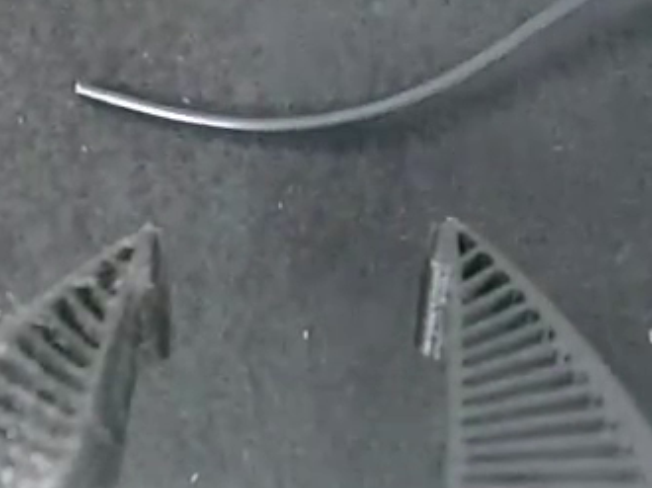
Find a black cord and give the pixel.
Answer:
[425,89]

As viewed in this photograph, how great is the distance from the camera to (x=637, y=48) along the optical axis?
0.166 meters

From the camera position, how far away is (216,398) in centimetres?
16.1

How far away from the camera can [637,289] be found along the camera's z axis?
6.47 inches

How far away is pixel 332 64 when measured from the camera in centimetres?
16.4

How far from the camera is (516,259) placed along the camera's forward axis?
16.4cm

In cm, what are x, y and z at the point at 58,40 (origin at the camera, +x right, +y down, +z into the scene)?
(-5.0, -3.8, 16.2)

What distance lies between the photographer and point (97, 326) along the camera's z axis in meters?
0.107

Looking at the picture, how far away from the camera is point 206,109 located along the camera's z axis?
0.163 m

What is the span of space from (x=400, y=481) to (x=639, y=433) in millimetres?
72

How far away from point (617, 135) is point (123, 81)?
0.297 ft

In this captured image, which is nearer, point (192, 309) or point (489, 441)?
point (489, 441)

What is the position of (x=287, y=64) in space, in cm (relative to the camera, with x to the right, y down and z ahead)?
(-0.7, -3.3, 16.3)

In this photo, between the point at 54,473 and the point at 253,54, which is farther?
the point at 253,54

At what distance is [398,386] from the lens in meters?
0.162

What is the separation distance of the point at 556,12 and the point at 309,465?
0.297ft

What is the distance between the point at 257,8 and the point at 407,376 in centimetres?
7.2
